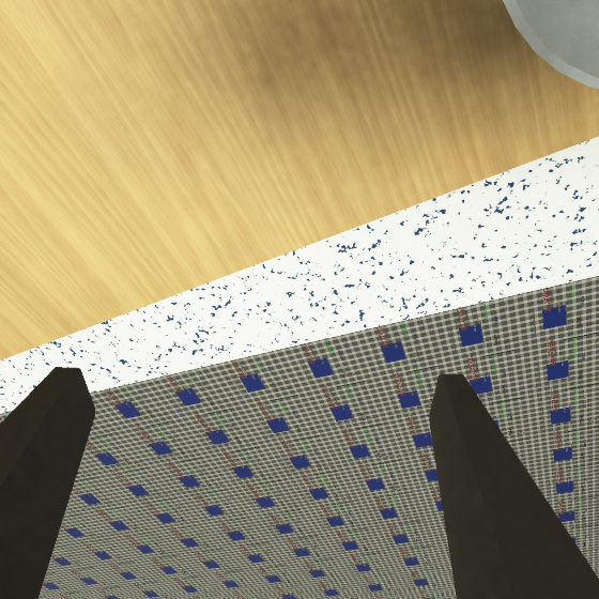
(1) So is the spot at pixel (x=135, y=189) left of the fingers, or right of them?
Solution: left
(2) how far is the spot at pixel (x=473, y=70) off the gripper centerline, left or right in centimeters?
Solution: right 7.0 cm
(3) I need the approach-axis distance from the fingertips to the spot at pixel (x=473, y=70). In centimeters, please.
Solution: 13.6 cm
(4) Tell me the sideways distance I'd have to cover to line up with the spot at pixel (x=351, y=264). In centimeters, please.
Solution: right 3.0 cm
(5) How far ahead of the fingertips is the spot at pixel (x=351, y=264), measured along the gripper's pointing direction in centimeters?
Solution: 13.8 cm
